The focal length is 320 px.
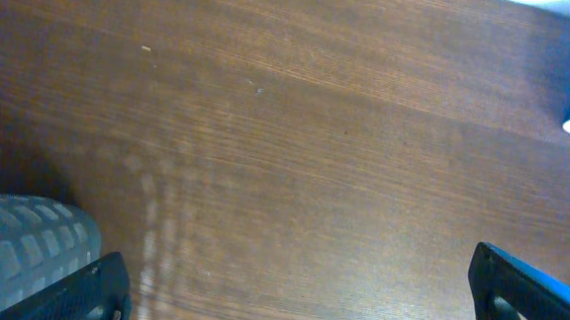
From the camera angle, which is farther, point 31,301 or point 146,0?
point 146,0

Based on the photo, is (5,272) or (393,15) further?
(393,15)

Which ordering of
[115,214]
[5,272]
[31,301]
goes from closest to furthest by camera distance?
[31,301] < [5,272] < [115,214]

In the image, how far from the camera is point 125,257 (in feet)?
1.113

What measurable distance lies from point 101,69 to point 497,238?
18.60 inches

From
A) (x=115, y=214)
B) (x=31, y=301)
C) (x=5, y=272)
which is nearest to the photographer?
(x=31, y=301)

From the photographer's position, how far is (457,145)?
0.356 metres

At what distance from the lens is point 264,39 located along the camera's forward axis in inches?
13.73

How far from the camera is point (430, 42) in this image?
0.357 m

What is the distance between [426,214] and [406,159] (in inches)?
2.58

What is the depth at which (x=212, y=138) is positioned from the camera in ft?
1.131

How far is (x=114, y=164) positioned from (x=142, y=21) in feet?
0.512

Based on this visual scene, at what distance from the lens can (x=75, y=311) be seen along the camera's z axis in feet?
0.246

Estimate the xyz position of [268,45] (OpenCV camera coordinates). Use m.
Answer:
(-0.018, -0.125, 0.349)

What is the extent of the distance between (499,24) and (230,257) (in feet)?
1.319

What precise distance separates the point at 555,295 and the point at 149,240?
1.133 feet

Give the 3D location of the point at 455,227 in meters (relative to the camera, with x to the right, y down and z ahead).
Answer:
(0.191, 0.076, 0.354)

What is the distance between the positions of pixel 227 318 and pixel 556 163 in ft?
1.345

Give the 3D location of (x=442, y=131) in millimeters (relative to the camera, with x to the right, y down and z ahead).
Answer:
(178, -32, 356)

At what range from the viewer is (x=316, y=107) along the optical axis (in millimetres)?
350

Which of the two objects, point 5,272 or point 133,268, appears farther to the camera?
point 133,268

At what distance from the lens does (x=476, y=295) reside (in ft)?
0.271

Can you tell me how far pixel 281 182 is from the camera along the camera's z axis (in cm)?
34.7
